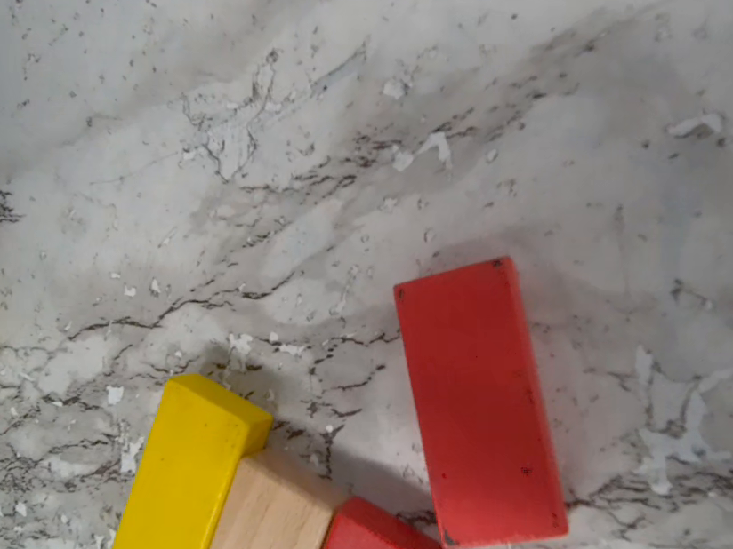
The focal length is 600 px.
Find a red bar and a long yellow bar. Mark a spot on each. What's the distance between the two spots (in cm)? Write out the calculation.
Red bar: at (496, 485), depth ≈ 13.9 cm
Long yellow bar: at (212, 429), depth ≈ 16.6 cm
Offset in the image plane ≈ 7.3 cm
Depth offset = 16.6 - 13.9 = 2.7 cm
Total distance = sqrt(offset in the image plane^2 + depth offset^2) = sqrt(7.3^2 + 2.7^2) = 7.8 cm
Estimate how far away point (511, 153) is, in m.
0.15
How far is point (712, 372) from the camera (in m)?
0.14
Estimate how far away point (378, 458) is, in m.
0.17
